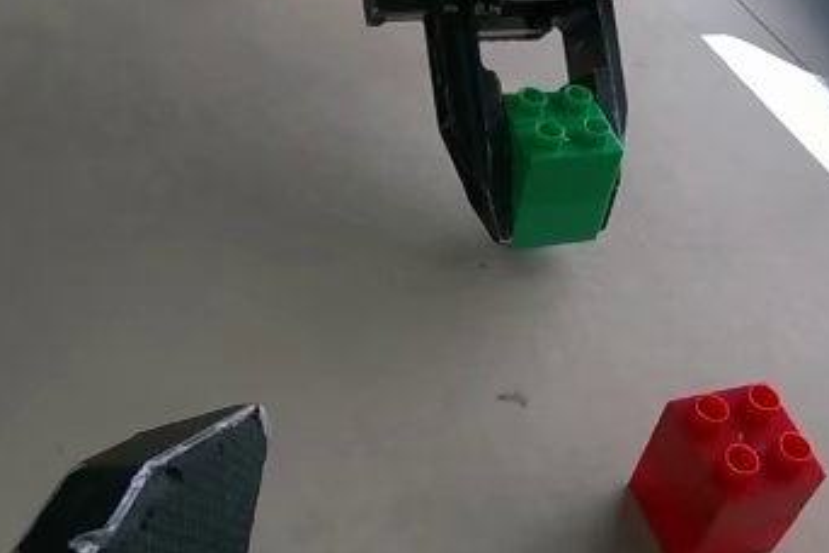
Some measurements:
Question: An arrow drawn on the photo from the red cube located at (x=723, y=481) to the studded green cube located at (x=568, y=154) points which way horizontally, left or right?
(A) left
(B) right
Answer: (A) left

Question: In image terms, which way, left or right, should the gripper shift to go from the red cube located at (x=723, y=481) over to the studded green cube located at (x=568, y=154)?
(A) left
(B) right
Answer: (A) left

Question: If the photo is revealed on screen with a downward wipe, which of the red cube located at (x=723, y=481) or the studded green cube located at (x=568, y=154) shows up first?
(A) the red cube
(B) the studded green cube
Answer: (B) the studded green cube

